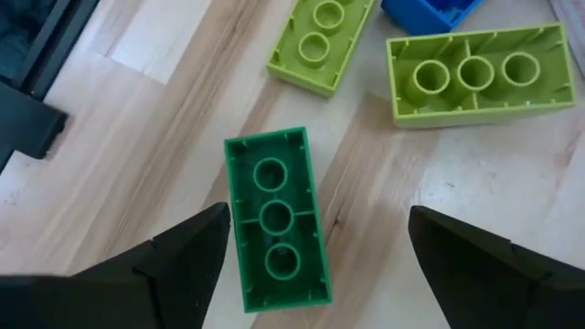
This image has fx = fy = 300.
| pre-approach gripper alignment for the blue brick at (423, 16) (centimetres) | 4.1 to the right, 7.0 up |
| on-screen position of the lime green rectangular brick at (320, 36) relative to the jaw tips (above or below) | above |
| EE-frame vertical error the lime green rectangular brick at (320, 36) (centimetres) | 6.3 up |
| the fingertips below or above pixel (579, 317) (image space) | above |
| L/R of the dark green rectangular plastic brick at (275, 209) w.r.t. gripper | left |
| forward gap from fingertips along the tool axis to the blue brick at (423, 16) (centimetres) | 3.6 |
